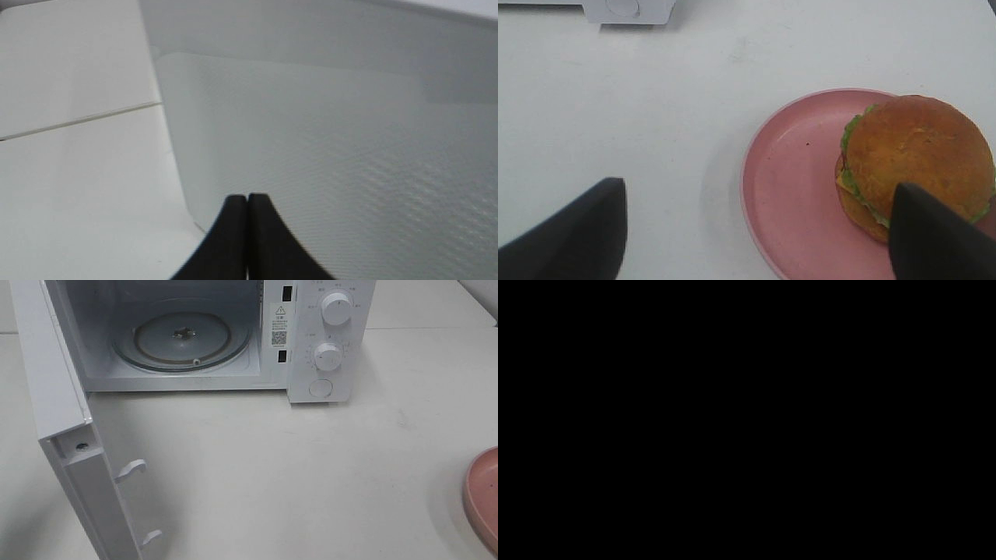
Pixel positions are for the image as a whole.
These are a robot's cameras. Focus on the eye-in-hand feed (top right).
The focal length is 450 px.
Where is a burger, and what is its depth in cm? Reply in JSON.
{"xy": [918, 162], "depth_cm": 29.6}
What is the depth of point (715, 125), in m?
0.440
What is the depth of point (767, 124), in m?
0.406
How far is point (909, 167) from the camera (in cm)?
29.6
